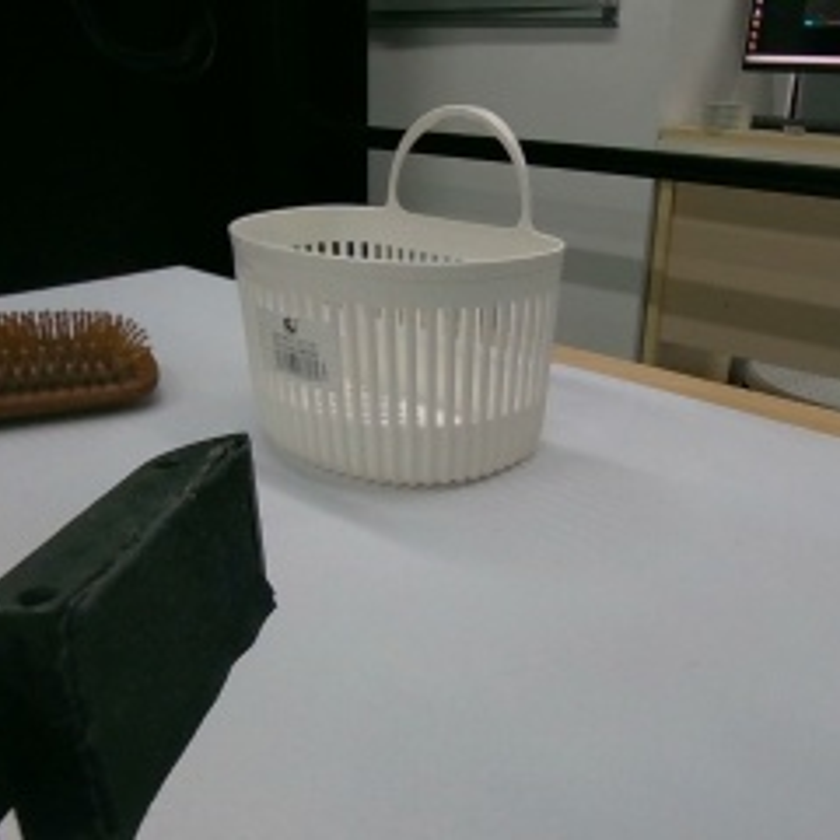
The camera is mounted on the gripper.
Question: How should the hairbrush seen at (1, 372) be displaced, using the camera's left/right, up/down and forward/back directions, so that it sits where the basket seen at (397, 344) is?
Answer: 21.1 centimeters to the right, 0.7 centimeters up, 7.2 centimeters back

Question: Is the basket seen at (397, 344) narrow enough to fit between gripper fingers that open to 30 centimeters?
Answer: yes

